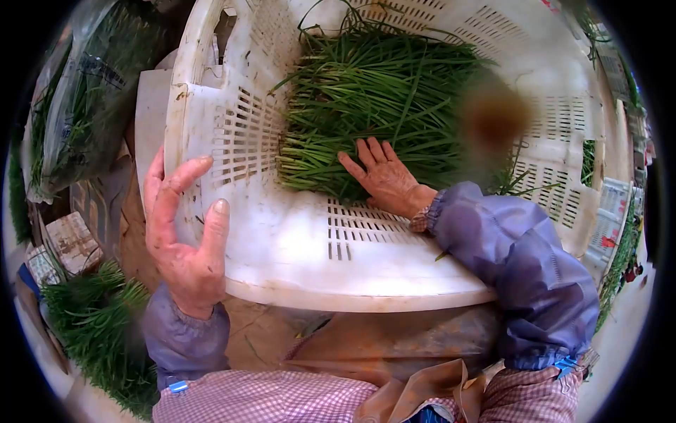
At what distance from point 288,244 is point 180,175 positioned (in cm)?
14.2

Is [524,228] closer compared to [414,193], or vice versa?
[524,228]

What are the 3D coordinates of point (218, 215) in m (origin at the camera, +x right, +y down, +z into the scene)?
(-0.085, 0.001, 0.146)

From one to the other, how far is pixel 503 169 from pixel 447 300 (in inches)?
18.35

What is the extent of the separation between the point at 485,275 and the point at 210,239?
0.875ft

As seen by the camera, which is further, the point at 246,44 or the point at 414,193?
the point at 414,193

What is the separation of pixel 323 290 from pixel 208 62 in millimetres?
234

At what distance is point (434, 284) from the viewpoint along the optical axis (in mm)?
190

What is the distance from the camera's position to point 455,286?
187 mm

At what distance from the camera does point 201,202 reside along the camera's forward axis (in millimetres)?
170

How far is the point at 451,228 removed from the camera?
0.728 feet

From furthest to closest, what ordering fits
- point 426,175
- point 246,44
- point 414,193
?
point 426,175
point 414,193
point 246,44

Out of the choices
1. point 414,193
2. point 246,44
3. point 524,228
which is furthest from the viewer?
point 414,193

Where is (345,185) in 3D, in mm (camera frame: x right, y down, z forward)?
(25, -53, 408)

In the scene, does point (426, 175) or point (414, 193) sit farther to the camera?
point (426, 175)

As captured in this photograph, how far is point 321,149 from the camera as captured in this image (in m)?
0.396

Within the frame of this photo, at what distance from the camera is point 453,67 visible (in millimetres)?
346

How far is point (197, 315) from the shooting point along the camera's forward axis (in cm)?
15.4

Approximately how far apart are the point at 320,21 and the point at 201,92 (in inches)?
15.53

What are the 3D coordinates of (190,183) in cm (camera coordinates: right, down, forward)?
(-10.4, -2.3, 13.3)

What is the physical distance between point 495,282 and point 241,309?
0.693 meters

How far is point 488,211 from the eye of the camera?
180 millimetres

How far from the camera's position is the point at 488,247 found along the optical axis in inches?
6.80
